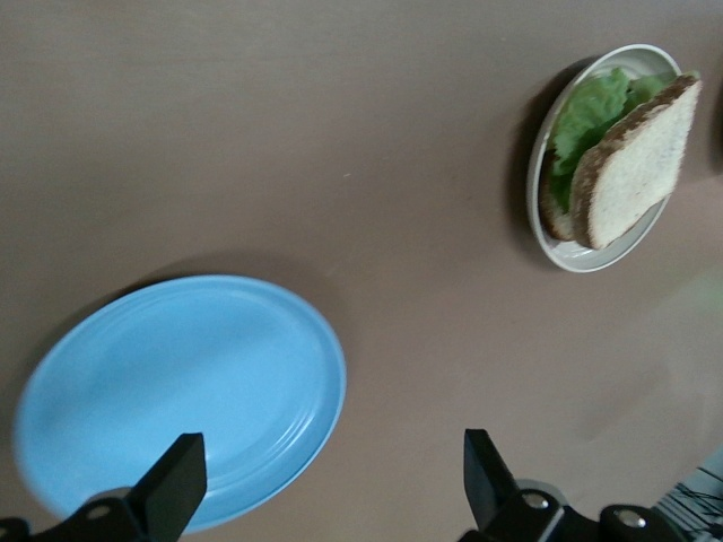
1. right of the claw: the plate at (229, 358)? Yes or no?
no
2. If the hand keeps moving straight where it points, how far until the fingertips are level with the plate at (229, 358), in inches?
5.5
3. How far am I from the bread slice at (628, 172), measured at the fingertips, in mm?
317
